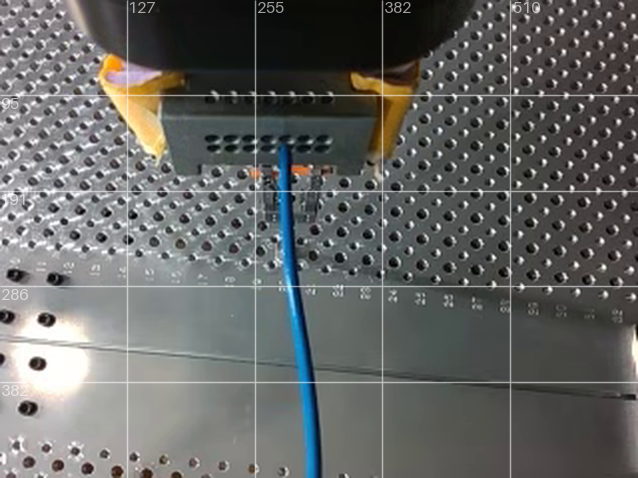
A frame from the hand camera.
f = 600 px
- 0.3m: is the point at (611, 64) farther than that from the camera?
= yes
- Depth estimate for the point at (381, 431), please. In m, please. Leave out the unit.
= 0.416
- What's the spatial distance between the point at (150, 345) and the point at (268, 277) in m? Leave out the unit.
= 0.097
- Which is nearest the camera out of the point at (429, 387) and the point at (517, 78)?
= point at (429, 387)
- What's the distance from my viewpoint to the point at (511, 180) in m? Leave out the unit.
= 0.473
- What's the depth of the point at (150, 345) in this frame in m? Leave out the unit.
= 0.422
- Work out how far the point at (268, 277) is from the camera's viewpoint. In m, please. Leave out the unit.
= 0.441
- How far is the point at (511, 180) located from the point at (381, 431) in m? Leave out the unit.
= 0.212
